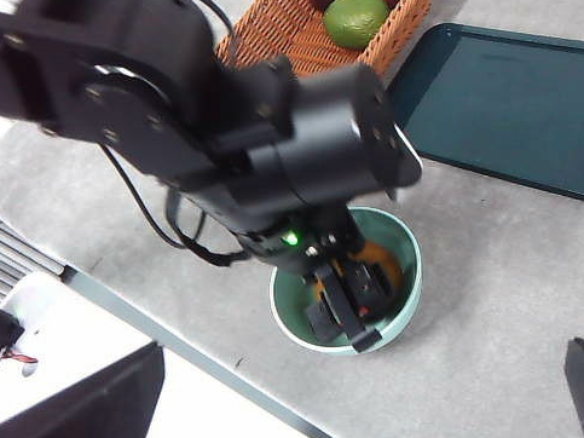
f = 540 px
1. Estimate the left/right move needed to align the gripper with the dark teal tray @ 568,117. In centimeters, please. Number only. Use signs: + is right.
17.8
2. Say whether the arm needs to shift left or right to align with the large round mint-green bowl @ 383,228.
right
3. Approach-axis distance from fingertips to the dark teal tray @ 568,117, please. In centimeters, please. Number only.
37.6
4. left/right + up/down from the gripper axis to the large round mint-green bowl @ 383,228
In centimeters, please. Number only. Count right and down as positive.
(1.5, 8.6)
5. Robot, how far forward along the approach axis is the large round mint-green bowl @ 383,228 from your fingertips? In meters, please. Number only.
0.297
